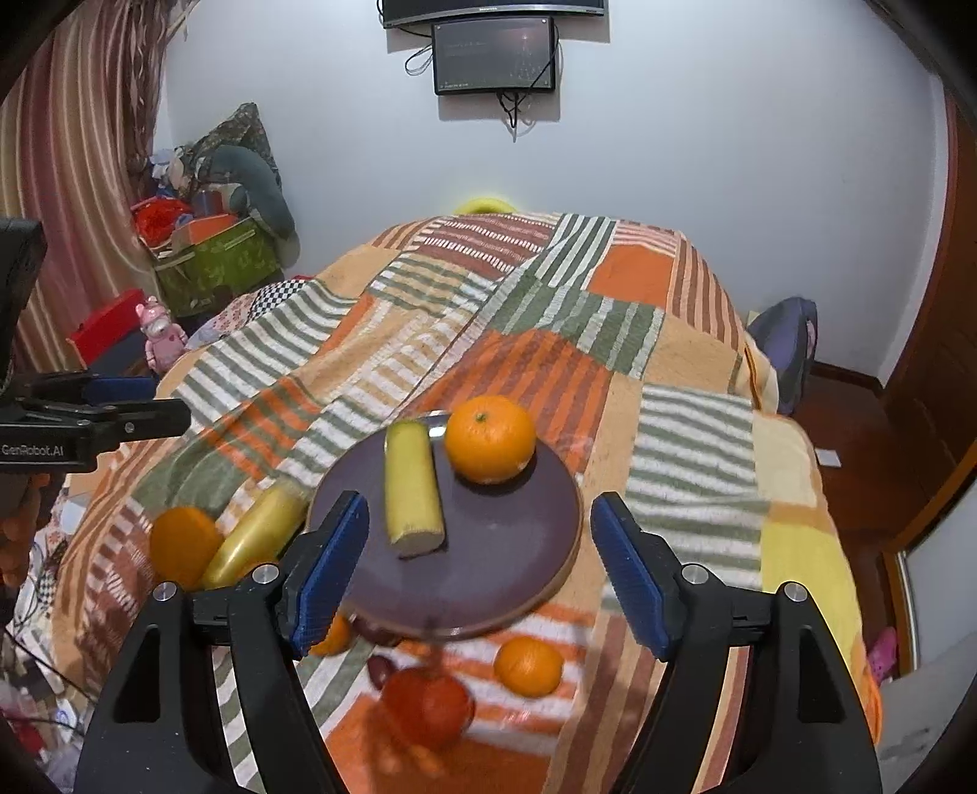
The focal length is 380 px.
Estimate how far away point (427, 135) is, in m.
1.079
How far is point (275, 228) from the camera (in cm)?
131.6
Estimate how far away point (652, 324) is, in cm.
42.4
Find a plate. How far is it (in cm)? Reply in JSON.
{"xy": [519, 581], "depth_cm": 20.9}
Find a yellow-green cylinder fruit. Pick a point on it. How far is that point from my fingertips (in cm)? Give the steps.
Where the fingertips would meet: at (480, 508), depth ~ 12.9 cm
Yellow-green cylinder fruit: at (413, 489), depth ~ 24.2 cm
Ahead = object depth - fingertip depth = 24.2 - 12.9 = 11.3 cm
Right of the fingertips ~ -4.3 cm
Down from the fingertips ~ 1.9 cm
Straight-line distance = sqrt(ahead**2 + right**2 + down**2) = sqrt(11.3**2 + (-4.3)**2 + 1.9**2) = 12.2 cm
